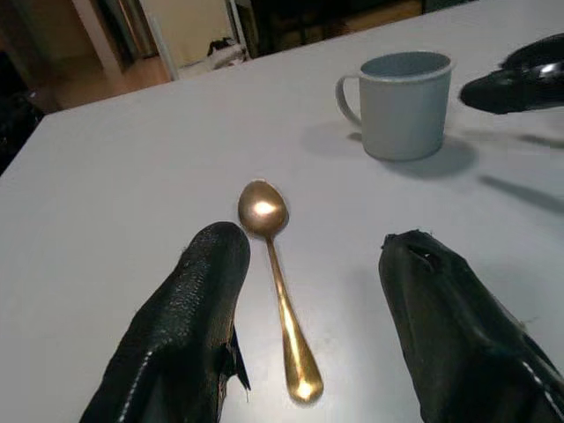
Estimate how far from the lens pixel (150,175) is. 393 millimetres.
Based on this photo, what's the distance between pixel (481,285) and pixel (196,322)? 54 millimetres.
Range to pixel (439,175)? 309 millimetres.
Guess how far pixel (523,164) is from the lens. 300 millimetres.
Out of pixel (196,322) and pixel (15,110), which is closer in? Pixel (196,322).
